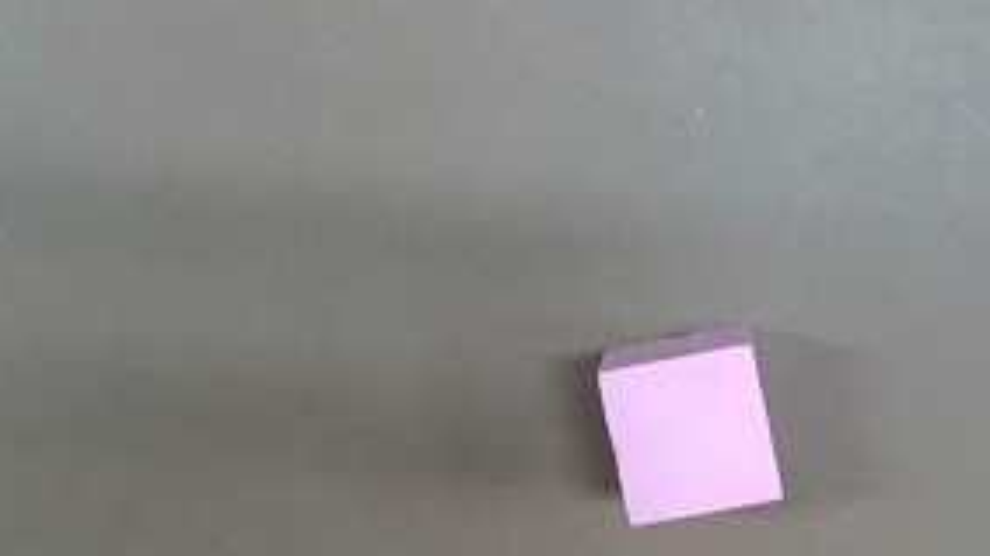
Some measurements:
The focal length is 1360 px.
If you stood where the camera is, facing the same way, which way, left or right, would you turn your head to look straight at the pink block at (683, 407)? Right
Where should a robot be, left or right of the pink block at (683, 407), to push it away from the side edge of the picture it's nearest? Right
